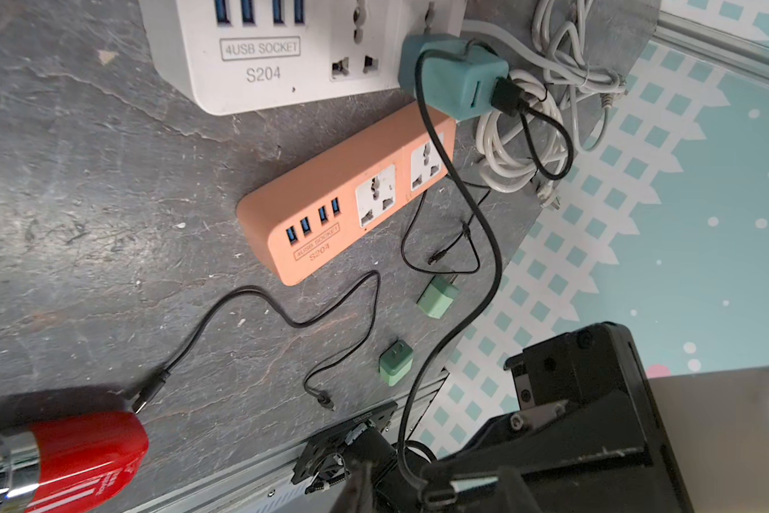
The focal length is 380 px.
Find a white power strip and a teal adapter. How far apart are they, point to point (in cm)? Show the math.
White power strip: pixel (278, 26), depth ~ 15.0 cm
Teal adapter: pixel (457, 83), depth ~ 19.0 cm
Gap across the image ~ 7.3 cm
Depth gap = 19.0 - 15.0 = 4.0 cm
Straight-line distance = sqrt(gap across the image**2 + depth gap**2) = sqrt(7.3**2 + 4.0**2) = 8.3 cm
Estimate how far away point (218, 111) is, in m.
0.150
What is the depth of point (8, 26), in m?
0.119
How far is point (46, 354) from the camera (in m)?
0.180
